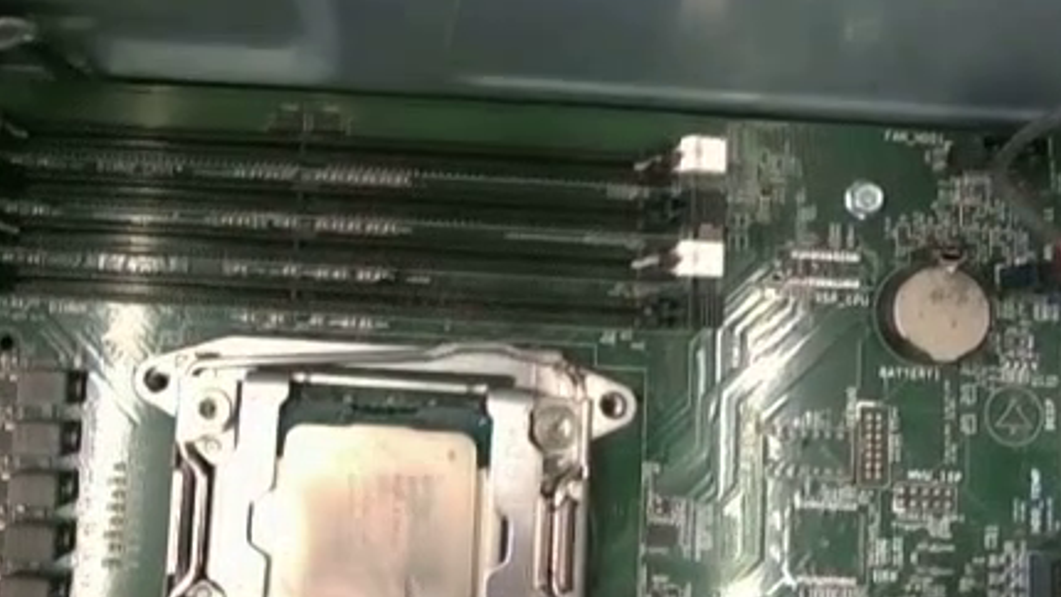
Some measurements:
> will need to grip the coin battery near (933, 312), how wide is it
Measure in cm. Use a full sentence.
The real width of the coin battery near (933, 312) is roughly 2.2 cm.
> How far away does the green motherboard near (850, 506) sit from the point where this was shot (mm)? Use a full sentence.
From where the picture was taken, the green motherboard near (850, 506) is about 201 mm away.
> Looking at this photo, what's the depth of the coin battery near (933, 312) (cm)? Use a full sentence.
From the viewpoint of this photo, the coin battery near (933, 312) is 19.9 cm away.
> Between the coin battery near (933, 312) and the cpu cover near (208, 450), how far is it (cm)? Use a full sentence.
In the real scene, the cpu cover near (208, 450) and the coin battery near (933, 312) are separated by 15.0 cm, point to point.
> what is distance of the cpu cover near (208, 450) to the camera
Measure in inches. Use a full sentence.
Along the camera's viewing axis, the cpu cover near (208, 450) is 7.8 in out.
